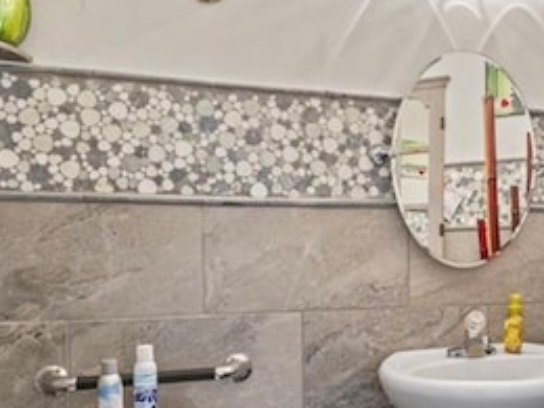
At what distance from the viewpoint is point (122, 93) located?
5.58 feet

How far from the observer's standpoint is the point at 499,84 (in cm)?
185

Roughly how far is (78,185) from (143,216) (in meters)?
0.17

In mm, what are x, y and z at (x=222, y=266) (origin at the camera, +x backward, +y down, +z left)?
(-1686, 175, 117)

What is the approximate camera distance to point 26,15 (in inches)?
64.6

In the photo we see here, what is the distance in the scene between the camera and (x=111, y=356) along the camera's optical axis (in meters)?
1.63

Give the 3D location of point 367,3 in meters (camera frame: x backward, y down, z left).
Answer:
(-1.82, -0.59, -0.30)

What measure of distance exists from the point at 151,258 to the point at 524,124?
1.20m

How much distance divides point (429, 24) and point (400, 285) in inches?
31.9

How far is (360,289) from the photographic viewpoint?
1729mm

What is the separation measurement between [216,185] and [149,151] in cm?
18

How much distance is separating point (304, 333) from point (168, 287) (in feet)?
1.25

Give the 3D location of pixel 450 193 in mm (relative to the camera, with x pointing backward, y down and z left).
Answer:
(-1782, -33, -552)

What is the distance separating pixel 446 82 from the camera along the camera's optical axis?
182 cm

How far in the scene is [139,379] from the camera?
4.89 ft

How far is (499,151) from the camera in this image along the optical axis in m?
1.83

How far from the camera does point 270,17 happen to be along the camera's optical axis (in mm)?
1781

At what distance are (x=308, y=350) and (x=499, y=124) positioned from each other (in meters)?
0.92
